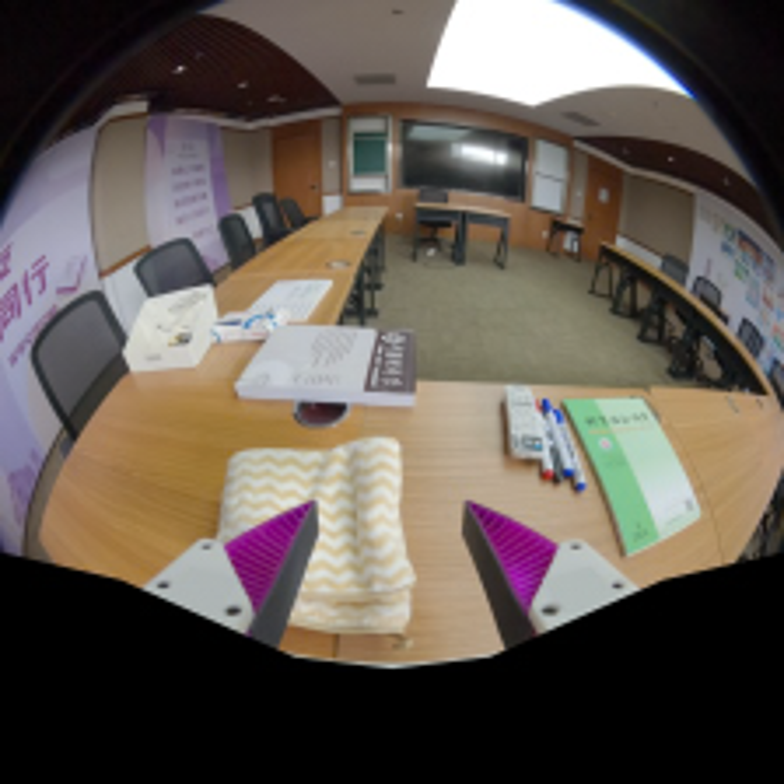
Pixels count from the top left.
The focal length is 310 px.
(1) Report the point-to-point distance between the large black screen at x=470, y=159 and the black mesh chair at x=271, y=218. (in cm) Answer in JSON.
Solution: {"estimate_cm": 396.3}
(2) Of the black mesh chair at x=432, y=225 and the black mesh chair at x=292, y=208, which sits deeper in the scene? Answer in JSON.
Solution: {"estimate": "black mesh chair at x=432, y=225"}
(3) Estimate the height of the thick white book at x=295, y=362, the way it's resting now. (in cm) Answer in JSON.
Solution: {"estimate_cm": 2.7}
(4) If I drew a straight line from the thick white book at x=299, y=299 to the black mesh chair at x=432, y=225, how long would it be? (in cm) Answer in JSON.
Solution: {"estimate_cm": 393.6}
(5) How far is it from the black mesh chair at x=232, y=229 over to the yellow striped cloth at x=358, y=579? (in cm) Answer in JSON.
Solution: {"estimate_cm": 198.8}
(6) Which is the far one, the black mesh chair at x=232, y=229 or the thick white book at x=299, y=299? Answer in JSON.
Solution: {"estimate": "black mesh chair"}
